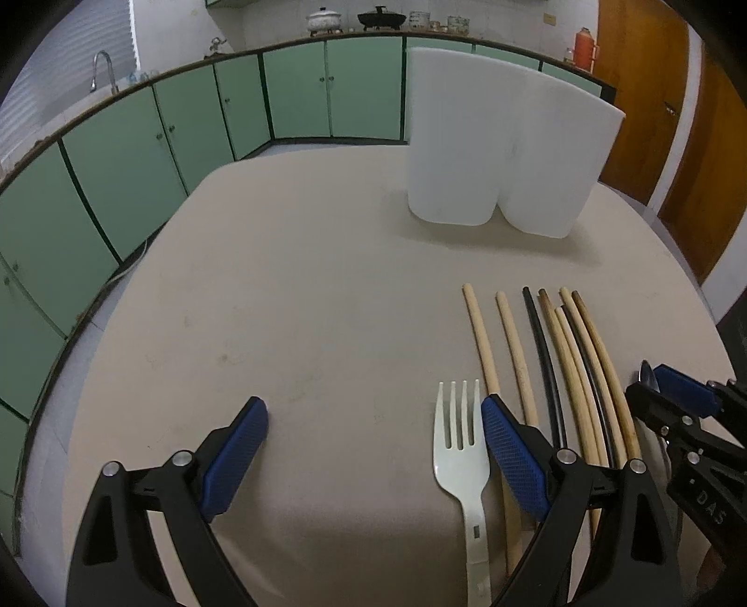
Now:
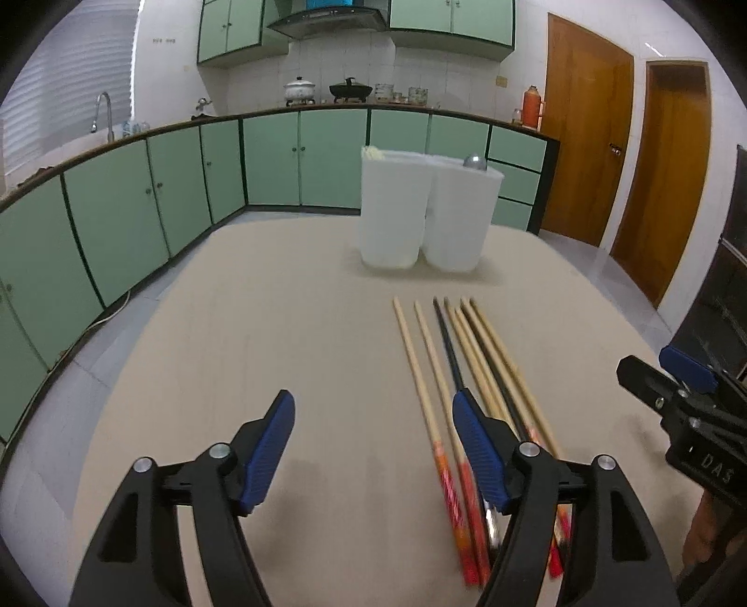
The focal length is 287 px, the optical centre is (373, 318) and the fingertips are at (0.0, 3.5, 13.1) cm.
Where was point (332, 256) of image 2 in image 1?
[369, 202]
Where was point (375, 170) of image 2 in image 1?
[439, 70]
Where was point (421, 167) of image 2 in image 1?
[510, 73]
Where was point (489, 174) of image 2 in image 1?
[602, 104]
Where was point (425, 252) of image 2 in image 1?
[502, 207]
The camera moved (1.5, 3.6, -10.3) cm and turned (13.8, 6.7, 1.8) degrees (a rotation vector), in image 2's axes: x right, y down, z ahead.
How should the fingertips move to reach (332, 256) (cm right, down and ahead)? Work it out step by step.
Match in image 1: (369, 202)
Lens distortion: too large to triangulate
Estimated depth ≈ 33.3 cm
Right of the camera ≈ -4.9 cm
Down from the camera ≈ -7.3 cm
From the fingertips = (right, down, depth) - fingertips = (-4.9, -7.3, 33.3) - (0.0, 3.5, 13.1) = (-4.9, -10.8, 20.2) cm
Would closing now pinch that exact spot? no
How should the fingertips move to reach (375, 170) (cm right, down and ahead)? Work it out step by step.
Match in image 1: (439, 70)
Lens distortion: too large to triangulate
Estimated depth ≈ 24.6 cm
Right of the camera ≈ 0.1 cm
Down from the camera ≈ -14.0 cm
From the fingertips = (right, down, depth) - fingertips = (0.1, -14.0, 24.6) - (0.0, 3.5, 13.1) = (0.1, -17.5, 11.5) cm
Would closing now pinch that exact spot? no
